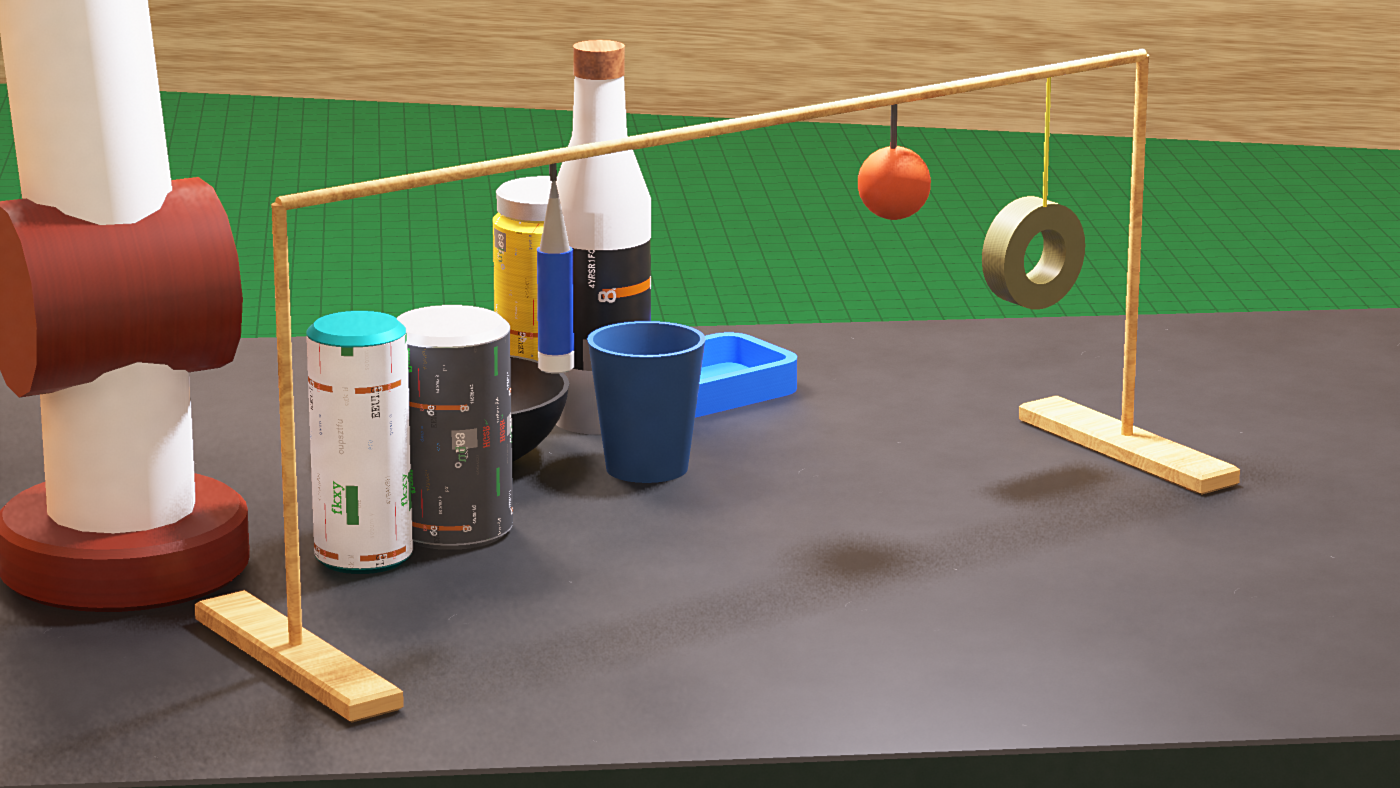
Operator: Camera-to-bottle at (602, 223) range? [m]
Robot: Roughly 2.05 metres
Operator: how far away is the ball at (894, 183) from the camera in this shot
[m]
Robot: Roughly 1.88 metres
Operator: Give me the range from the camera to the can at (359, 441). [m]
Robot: Roughly 1.84 metres
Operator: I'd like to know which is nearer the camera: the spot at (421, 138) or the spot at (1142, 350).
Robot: The spot at (1142, 350)
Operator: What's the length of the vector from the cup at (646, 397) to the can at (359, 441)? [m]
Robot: Roughly 0.21 metres
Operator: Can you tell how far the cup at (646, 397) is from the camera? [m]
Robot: Roughly 1.99 metres
